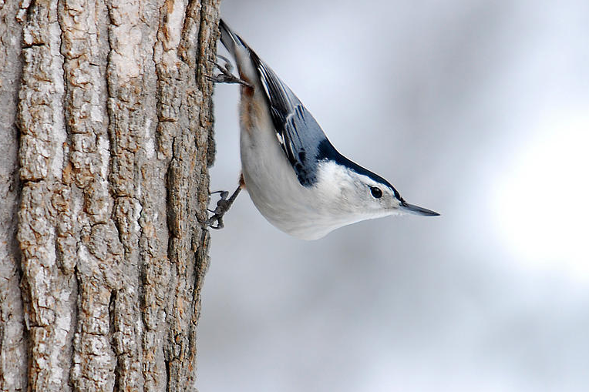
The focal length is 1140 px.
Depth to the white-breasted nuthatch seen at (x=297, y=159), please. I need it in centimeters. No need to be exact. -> about 52 centimeters
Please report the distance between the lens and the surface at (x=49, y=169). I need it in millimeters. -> about 378 millimeters
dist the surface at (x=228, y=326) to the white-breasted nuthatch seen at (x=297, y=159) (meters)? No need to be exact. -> about 0.20 meters
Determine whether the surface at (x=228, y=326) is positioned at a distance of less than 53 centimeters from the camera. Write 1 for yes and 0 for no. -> 0
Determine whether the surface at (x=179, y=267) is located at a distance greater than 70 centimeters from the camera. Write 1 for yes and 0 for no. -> 0
